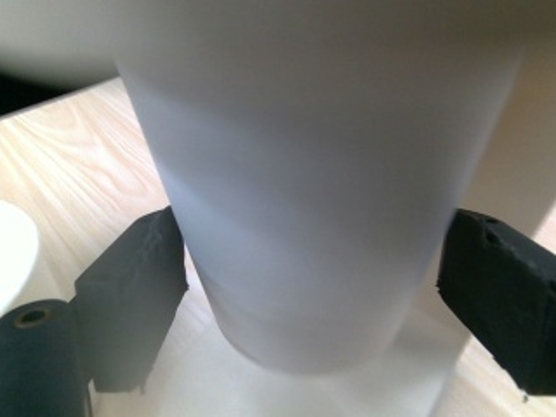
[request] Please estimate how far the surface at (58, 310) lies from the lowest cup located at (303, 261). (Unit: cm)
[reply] 4.4 cm
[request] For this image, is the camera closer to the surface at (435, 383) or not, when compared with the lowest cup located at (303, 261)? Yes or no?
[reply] No
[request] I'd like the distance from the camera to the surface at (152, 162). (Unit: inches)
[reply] 12.5 in
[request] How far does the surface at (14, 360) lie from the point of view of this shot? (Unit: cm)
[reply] 5.3 cm
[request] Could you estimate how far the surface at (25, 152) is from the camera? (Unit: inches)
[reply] 13.1 in
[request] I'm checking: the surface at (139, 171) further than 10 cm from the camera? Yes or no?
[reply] Yes
